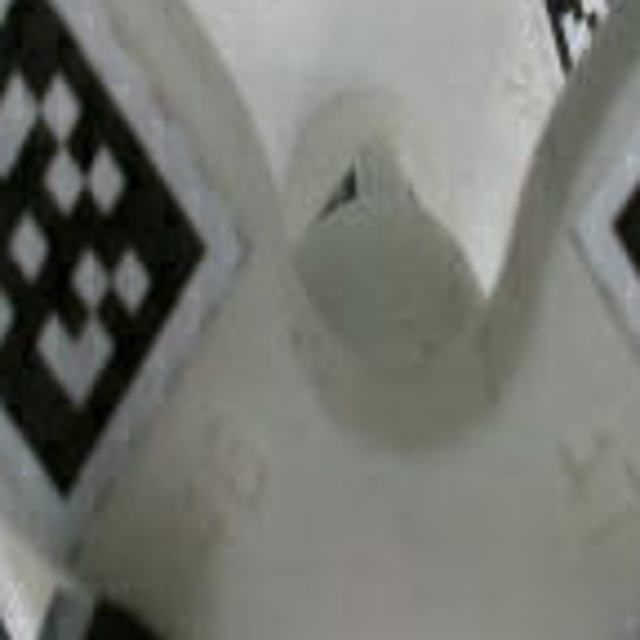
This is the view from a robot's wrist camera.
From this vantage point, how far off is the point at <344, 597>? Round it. 0.07 m
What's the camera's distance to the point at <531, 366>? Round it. 0.06 m
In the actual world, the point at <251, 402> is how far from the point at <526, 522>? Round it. 0.03 m
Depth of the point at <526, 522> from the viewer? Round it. 0.07 m
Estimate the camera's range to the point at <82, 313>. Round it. 0.06 m
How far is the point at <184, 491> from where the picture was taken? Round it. 0.07 m
